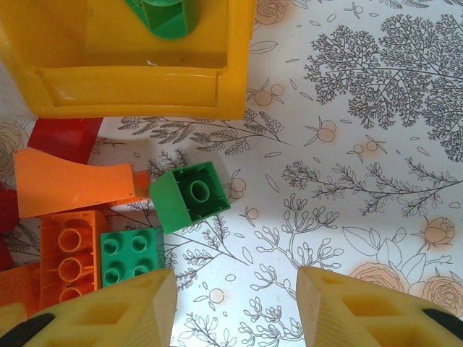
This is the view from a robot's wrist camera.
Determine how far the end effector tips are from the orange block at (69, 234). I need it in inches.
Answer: 4.6 in.
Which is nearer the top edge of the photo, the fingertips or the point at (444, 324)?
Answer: The fingertips.
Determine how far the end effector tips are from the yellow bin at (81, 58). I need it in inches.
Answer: 7.0 in.
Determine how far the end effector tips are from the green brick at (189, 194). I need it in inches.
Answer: 2.9 in.
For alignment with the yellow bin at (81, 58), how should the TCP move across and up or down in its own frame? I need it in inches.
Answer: Left 4.0 in; up 2.5 in.
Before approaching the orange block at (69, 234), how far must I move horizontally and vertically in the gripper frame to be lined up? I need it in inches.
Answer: Left 3.7 in; down 1.1 in.
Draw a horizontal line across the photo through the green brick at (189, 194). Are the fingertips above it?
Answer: No.
